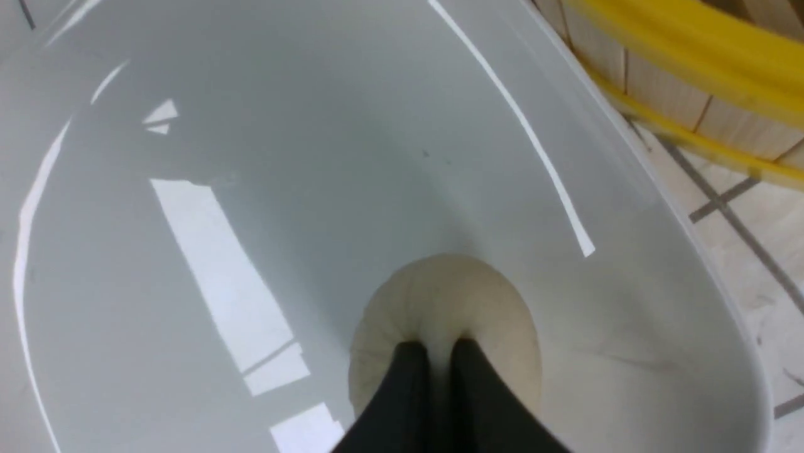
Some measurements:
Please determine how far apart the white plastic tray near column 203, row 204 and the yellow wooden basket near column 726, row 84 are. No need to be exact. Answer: 17 cm.
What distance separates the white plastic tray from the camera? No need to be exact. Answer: 20 cm.
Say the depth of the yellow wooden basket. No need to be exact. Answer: 10 cm.
